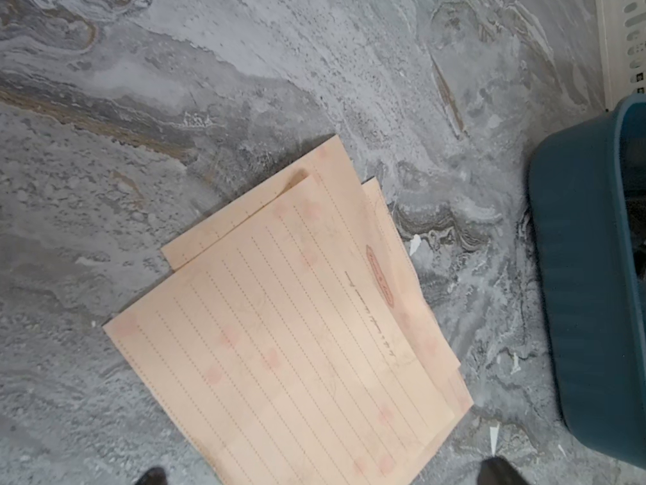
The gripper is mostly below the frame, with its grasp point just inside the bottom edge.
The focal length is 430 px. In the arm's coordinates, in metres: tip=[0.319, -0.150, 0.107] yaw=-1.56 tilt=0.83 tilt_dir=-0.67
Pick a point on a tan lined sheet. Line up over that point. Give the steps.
Tan lined sheet: at (263, 344)
Spot straight below the gripper: (195, 400)
Gap right in the picture ≈ 0.028 m
Gap up in the picture ≈ 0.019 m
Picture right, in the arm's axes = (cos(yaw), sin(yaw)) = (cos(-1.56), sin(-1.56)) = (0.011, -1.000)
Picture up, in the arm's axes = (-sin(yaw), cos(yaw)) = (1.000, 0.011)
Move = gap right × picture right + gap up × picture up = 0.028 × (0.011, -1.000) + 0.019 × (1.000, 0.011) = (0.019, -0.028) m
New position = tip + move = (0.319, -0.150) + (0.019, -0.028) = (0.338, -0.178) m
Length of the move = √(0.019² + (-0.028)²) = 0.034 m
Lined up before moving (within 0.02 m)? 0.034 ≥ 0.02, so no
